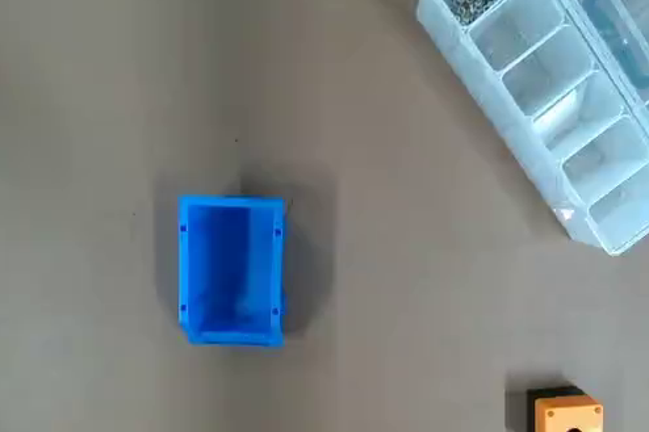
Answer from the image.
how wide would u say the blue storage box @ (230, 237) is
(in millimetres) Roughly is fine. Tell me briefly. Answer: My estimate is 112 mm.
